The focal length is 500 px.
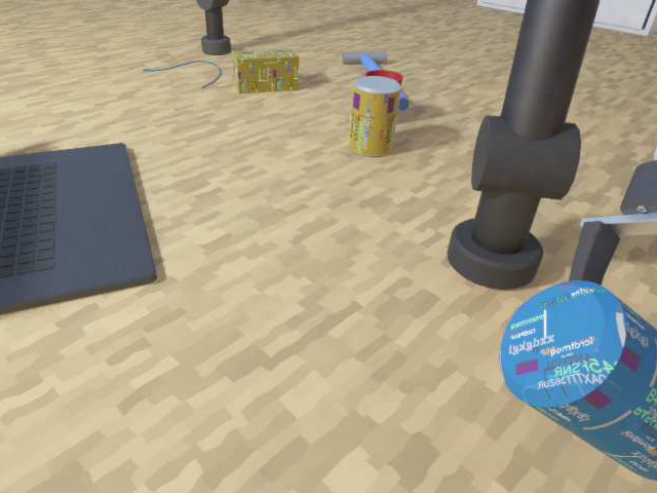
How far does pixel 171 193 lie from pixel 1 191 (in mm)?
215

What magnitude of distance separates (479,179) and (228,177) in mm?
379

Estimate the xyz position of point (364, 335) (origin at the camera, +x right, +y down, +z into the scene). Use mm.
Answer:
(35, 86, 485)

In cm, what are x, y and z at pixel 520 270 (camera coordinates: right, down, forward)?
(20.4, 2.6, 53.5)

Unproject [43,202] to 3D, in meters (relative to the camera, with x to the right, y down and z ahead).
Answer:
(-0.361, -0.055, 0.625)

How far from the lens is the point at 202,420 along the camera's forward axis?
1.305 feet

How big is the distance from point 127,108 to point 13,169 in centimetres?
29.4

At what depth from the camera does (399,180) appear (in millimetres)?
751

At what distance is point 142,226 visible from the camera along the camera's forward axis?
0.59 meters

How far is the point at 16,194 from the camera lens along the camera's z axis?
2.091 feet

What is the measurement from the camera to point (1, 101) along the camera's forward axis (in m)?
0.93

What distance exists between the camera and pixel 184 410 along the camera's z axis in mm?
404

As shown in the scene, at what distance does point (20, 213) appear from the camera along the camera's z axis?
23.73 inches

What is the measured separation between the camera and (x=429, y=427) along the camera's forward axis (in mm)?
405

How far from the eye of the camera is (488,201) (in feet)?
1.74
